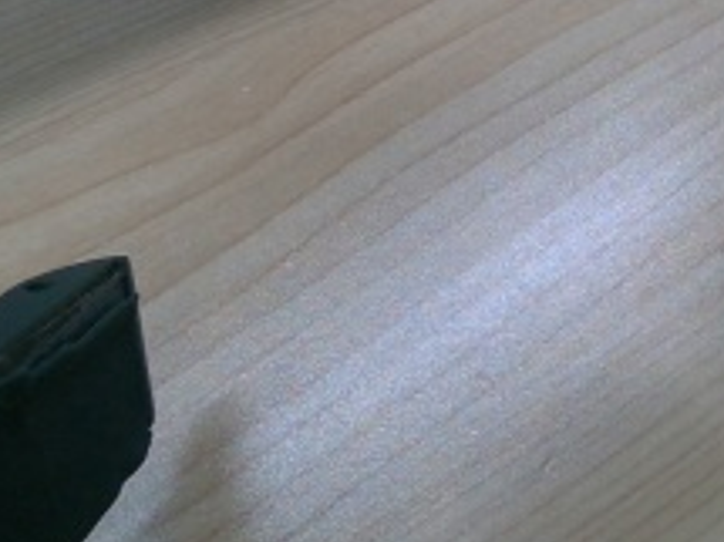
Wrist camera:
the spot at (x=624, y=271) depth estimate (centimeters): 12.2
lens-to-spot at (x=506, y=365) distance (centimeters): 11.6
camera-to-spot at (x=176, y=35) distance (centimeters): 15.2
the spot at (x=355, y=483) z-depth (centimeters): 10.9
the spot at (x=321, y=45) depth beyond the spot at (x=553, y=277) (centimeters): 2.6
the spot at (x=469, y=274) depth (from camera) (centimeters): 12.4
